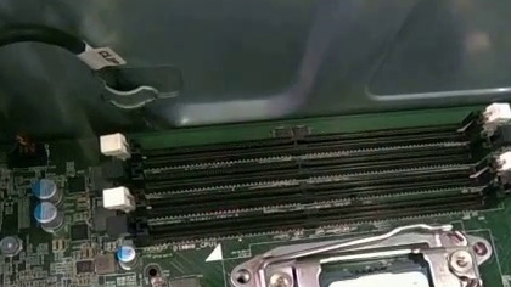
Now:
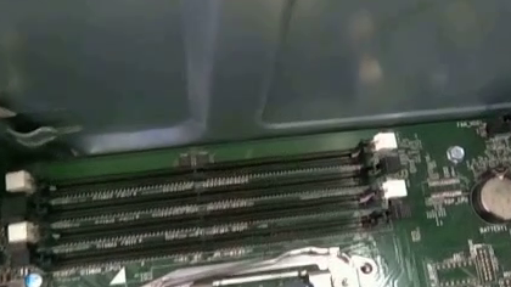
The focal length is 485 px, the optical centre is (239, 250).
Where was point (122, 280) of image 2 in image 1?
[218, 257]
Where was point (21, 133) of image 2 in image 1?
[120, 91]
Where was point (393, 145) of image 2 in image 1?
[509, 115]
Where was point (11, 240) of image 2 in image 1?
[107, 205]
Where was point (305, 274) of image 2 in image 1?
[419, 252]
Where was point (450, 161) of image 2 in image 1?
out of view
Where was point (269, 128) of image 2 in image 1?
[374, 100]
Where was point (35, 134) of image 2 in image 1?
[135, 93]
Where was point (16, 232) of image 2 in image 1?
[113, 197]
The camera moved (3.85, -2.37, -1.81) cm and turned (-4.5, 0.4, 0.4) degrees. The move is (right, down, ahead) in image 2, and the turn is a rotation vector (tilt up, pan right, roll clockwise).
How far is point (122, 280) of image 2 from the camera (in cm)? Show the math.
In image 1: (218, 257)
Lens distortion: small
With the camera's turn undone = (218, 257) rotated by (4.5, -0.4, -0.4) degrees = (214, 219)
Shift in x = 214 − 122 = 92 px
Pixels from centre = 214 − 239 = -25 px
Depth = (focal length × move right − pixels from centre × move ahead) ÷ shift = (485 × 3.85 − (-25) × (-1.81)) ÷ 92 = (1867.25 − 45.25) ÷ 92 = 1822 ÷ 92 = 19.8 cm
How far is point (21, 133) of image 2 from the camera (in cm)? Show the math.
In image 1: (120, 91)
Lens distortion: small
With the camera's turn undone = (120, 91) rotated by (4.5, -0.4, -0.4) degrees = (112, 48)
Shift in x = 112 − 21 = 91 px
Pixels from centre = 112 − 239 = -127 px
Depth = (focal length × move right − pixels from centre × move ahead) ÷ shift = (485 × 3.85 − (-127) × (-1.81)) ÷ 91 = (1867.25 − 229.87) ÷ 91 = 1637.38 ÷ 91 = 18.0 cm
